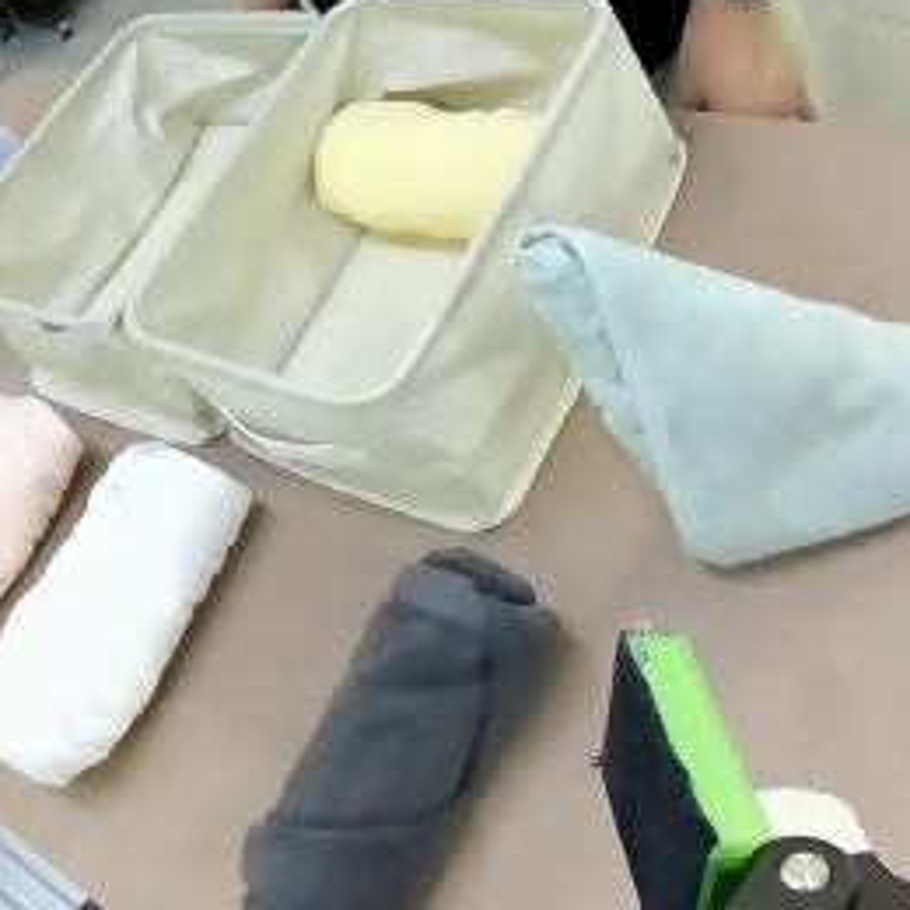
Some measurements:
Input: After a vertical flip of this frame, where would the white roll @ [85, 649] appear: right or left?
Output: Left.
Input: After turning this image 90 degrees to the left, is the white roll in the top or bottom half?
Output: Bottom.
